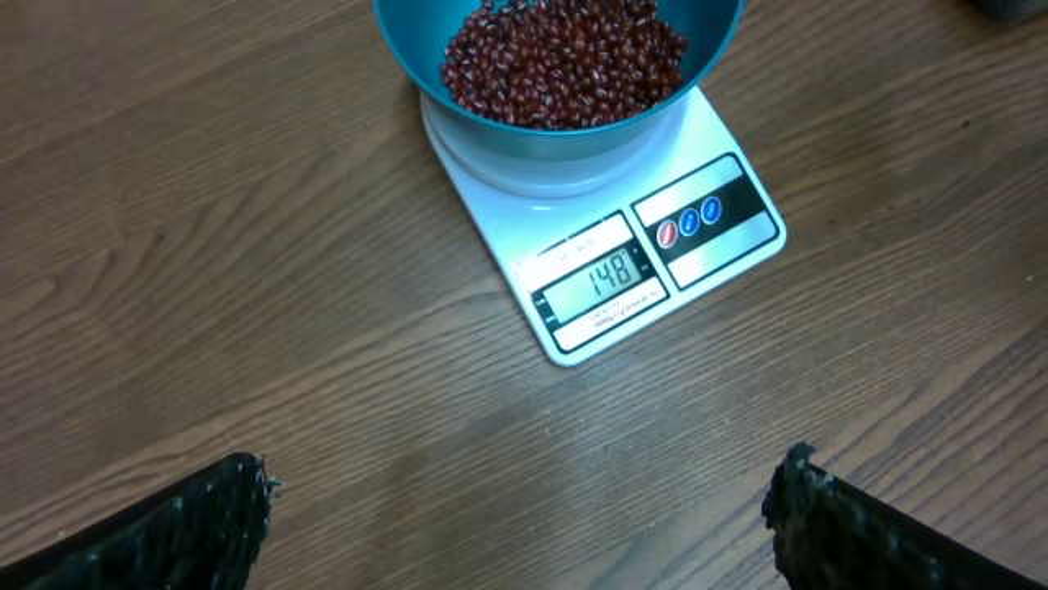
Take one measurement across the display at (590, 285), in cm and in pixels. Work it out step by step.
Actual size ≈ 5.3 cm
Edges: (550, 307), (634, 262)
Apparent size = √((634 - 550)² + (307 - 262)²) = 95 px
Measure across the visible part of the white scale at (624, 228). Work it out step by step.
Actual size ≈ 15.1 cm
Edges: (485, 238), (715, 113)
Apparent size = √((715 - 485)² + (238 - 113)²) = 262 px
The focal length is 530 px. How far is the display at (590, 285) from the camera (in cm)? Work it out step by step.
Distance = focal length · actual size / apparent size = 530 · 5.3 / 95 = 29.6 cm
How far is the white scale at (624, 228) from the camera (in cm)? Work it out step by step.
Distance = focal length · actual size / apparent size = 530 · 15.1 / 262 = 30.5 cm
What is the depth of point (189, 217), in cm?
32.6
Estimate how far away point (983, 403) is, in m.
0.29
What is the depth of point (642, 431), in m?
0.29
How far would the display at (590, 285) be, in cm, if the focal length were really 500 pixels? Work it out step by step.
Distance = focal length · actual size / apparent size = 500 · 5.3 / 95 = 27.9 cm
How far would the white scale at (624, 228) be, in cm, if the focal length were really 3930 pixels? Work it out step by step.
Distance = focal length · actual size / apparent size = 3930 · 15.1 / 262 = 226.5 cm
